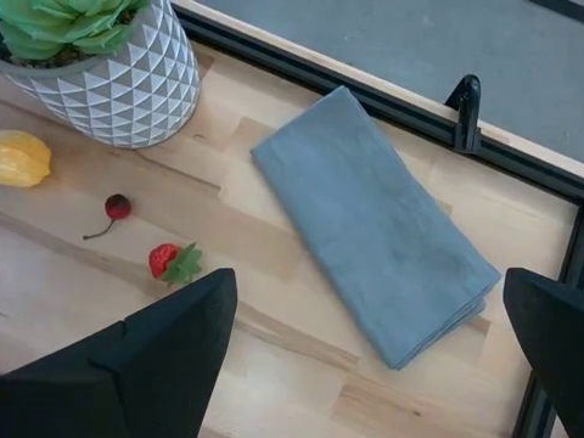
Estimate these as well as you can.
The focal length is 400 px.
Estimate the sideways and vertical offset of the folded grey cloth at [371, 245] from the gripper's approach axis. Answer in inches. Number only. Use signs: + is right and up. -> [0.5, -3.7]
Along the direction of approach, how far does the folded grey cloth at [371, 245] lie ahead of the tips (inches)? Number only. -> 9.3
